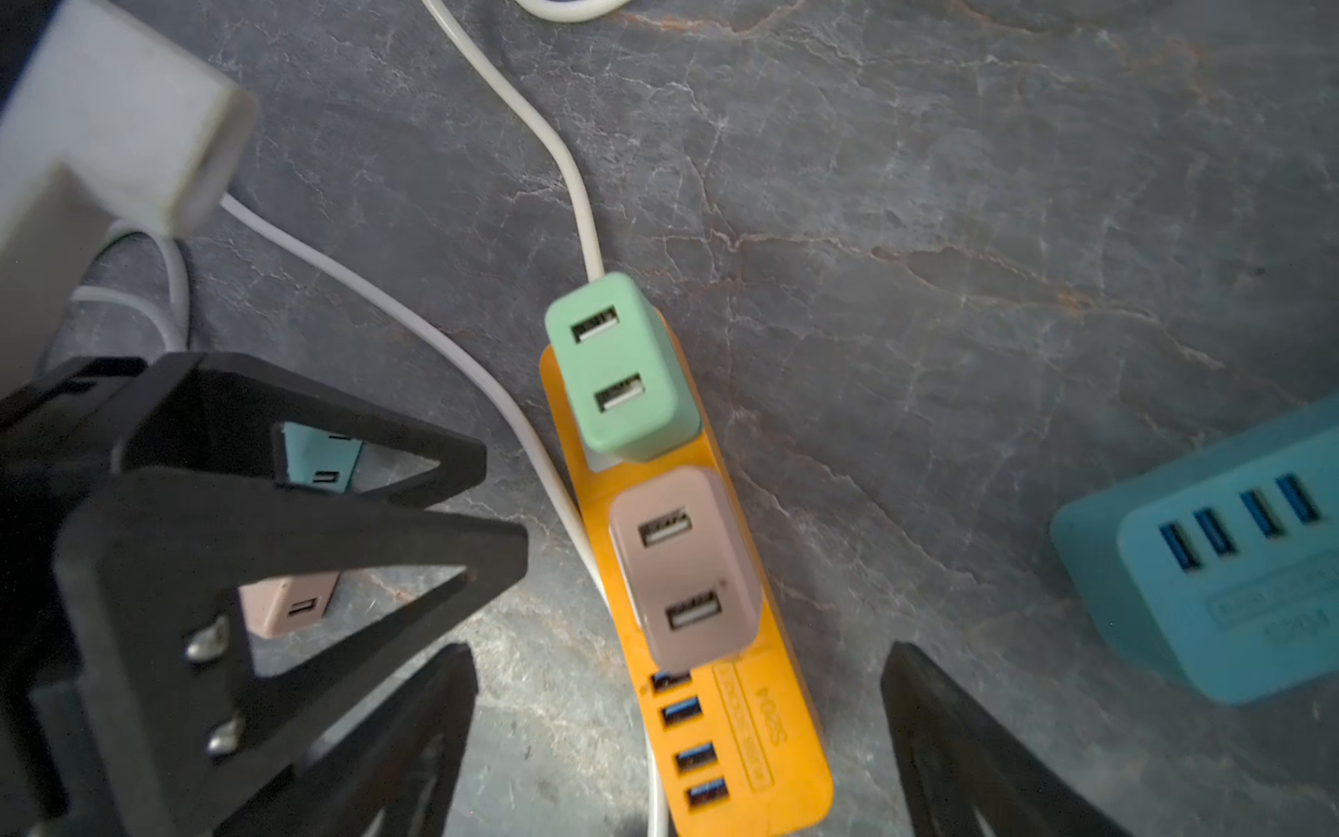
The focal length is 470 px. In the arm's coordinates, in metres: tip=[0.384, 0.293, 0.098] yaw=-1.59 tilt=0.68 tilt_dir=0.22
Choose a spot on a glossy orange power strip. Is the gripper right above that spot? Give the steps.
Glossy orange power strip: pixel (755, 722)
Where the gripper would land: (679, 654)
Gap right in the image: about 0.016 m
Gap up in the image: about -0.030 m
Image right, in the arm's axes = (cos(yaw), sin(yaw)) = (cos(-1.59), sin(-1.59)) = (-0.019, -1.000)
Image up, in the arm's axes = (-sin(yaw), cos(yaw)) = (1.000, -0.019)
Move = gap right * image right + gap up * image up = 0.016 * (-0.019, -1.000) + (-0.030) * (1.000, -0.019) = (-0.030, -0.015) m
Goal = tip + move = (0.384, 0.293) + (-0.030, -0.015) = (0.354, 0.278) m
Distance to move = sqrt((-0.030)^2 + (-0.015)^2) = 0.034 m
Lined up (within 0.02 m)? 0.034 >= 0.02, so no
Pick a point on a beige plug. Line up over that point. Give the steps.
Beige plug: pixel (694, 588)
Where the gripper would land: (679, 654)
Gap right in the image: about 0.004 m
Gap up in the image: about 0.013 m
Image right, in the arm's axes = (cos(yaw), sin(yaw)) = (cos(-1.59), sin(-1.59)) = (-0.019, -1.000)
Image up, in the arm's axes = (-sin(yaw), cos(yaw)) = (1.000, -0.019)
Move = gap right * image right + gap up * image up = 0.004 * (-0.019, -1.000) + 0.013 * (1.000, -0.019) = (0.013, -0.004) m
Goal = tip + move = (0.384, 0.293) + (0.013, -0.004) = (0.397, 0.289) m
Distance to move = sqrt(0.013^2 + (-0.004)^2) = 0.014 m
Lined up before the move (within 0.02 m)? 0.014 < 0.02, so yes
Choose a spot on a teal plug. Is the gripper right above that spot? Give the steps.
Teal plug: pixel (630, 396)
Where the gripper would land: (679, 654)
Gap right in the image: about -0.011 m
Gap up in the image: about 0.055 m
Image right, in the arm's axes = (cos(yaw), sin(yaw)) = (cos(-1.59), sin(-1.59)) = (-0.019, -1.000)
Image up, in the arm's axes = (-sin(yaw), cos(yaw)) = (1.000, -0.019)
Move = gap right * image right + gap up * image up = -0.011 * (-0.019, -1.000) + 0.055 * (1.000, -0.019) = (0.055, 0.010) m
Goal = tip + move = (0.384, 0.293) + (0.055, 0.010) = (0.439, 0.303) m
Distance to move = sqrt(0.055^2 + 0.010^2) = 0.056 m
Lined up (within 0.02 m)? 0.056 >= 0.02, so no
